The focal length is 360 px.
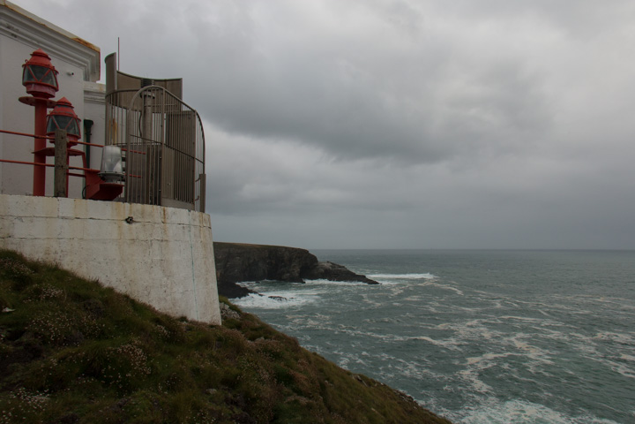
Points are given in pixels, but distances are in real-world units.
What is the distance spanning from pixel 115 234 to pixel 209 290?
10.4 feet

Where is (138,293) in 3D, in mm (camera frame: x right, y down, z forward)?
(-3846, 1757, 7652)

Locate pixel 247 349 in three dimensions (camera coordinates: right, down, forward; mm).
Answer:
(-1711, 3347, 8672)

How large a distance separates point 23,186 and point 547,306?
6041 cm

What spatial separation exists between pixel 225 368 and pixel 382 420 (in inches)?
282

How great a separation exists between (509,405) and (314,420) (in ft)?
59.1

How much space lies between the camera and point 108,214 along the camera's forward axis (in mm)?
7367

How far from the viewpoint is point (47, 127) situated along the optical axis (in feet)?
25.7

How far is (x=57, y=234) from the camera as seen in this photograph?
6.73m

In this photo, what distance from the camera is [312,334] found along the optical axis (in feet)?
109

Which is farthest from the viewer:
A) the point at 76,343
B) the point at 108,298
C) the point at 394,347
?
the point at 394,347

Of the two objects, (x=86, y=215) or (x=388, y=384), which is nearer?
(x=86, y=215)

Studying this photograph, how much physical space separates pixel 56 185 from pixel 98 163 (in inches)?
241

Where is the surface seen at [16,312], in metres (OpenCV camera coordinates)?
(-4.64, 1.54, 5.47)

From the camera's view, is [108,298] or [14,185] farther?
[14,185]

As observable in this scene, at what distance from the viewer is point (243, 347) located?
28.1 feet

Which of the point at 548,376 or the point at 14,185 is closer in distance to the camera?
the point at 14,185

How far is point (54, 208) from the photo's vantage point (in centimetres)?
673

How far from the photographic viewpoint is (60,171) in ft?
23.2

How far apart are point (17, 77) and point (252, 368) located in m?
10.2

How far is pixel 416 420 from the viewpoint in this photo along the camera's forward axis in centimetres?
1411

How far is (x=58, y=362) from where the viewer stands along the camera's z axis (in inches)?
199

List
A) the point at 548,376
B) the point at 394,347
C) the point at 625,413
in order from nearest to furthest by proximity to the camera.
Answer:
the point at 625,413 < the point at 548,376 < the point at 394,347
